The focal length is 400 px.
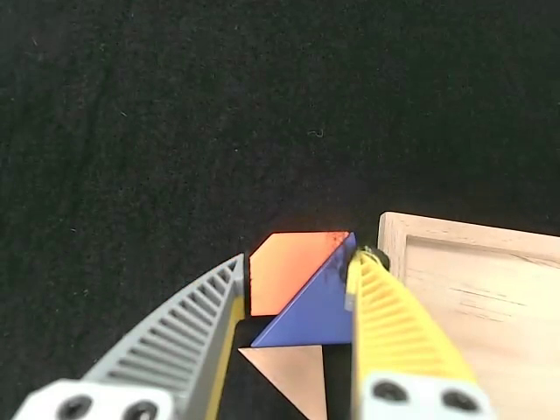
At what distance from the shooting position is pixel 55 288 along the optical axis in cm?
16.5

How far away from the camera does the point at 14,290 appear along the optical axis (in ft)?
0.538

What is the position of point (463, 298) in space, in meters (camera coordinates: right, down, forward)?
(0.084, 0.041, 0.174)

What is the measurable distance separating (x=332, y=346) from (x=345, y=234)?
0.047 m

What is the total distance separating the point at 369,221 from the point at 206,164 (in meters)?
0.080

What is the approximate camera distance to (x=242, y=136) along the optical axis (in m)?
0.189

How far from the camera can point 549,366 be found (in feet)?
0.554

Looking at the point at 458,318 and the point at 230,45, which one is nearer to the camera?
the point at 458,318

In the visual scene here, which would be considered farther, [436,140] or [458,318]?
[436,140]

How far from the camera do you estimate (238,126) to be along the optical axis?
19.0cm

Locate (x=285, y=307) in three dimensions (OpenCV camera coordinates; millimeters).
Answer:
(6, 41, 160)

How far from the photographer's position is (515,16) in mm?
217

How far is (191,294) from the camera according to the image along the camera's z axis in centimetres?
11.2

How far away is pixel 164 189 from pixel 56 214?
0.154 ft

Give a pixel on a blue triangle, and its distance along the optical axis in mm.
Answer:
(307, 316), 160 mm

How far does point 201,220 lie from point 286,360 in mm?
69

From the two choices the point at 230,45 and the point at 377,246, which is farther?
the point at 230,45

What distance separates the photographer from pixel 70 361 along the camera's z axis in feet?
0.519
